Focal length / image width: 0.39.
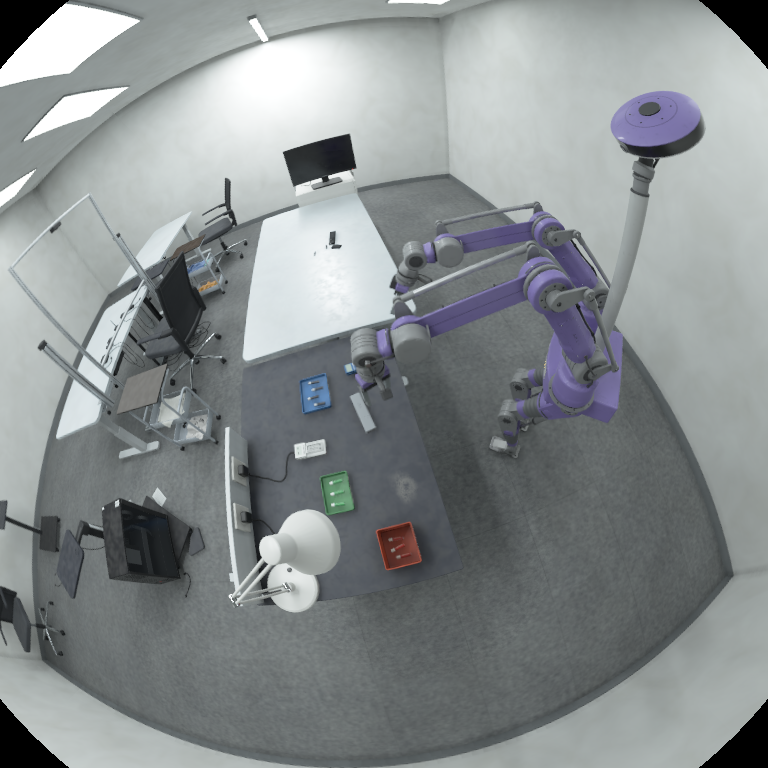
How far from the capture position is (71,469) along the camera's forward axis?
73.49 inches

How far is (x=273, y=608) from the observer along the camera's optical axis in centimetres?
125.4

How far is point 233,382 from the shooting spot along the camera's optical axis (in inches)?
84.37

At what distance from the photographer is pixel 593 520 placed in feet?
4.23

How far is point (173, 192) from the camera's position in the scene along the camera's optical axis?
115.36 inches

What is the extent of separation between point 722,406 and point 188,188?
6.03 metres

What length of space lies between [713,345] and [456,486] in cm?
184.9

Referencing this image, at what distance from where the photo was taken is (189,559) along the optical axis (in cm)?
141.8

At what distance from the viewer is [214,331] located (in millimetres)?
2523

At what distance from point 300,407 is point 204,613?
5.077ft

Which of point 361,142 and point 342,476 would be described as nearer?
point 342,476

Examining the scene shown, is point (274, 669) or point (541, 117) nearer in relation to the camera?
point (274, 669)

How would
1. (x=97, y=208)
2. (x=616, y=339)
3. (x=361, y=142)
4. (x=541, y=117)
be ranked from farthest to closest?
1. (x=361, y=142)
2. (x=541, y=117)
3. (x=97, y=208)
4. (x=616, y=339)

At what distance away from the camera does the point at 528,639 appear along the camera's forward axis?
1011 mm

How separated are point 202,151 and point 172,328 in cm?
310.8

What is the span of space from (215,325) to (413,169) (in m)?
3.59

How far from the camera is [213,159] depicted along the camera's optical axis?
279.7cm

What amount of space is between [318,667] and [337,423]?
4.510 ft

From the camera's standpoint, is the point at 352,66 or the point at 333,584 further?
the point at 352,66

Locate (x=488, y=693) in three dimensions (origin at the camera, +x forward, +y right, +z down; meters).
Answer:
(0.869, 0.534, 1.583)

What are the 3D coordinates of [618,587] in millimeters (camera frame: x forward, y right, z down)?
(1033, 1321, 1146)

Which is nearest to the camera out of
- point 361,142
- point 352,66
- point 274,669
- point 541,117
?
point 274,669

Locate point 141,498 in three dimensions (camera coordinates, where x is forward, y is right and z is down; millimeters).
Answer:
(1669, -1885, 890)
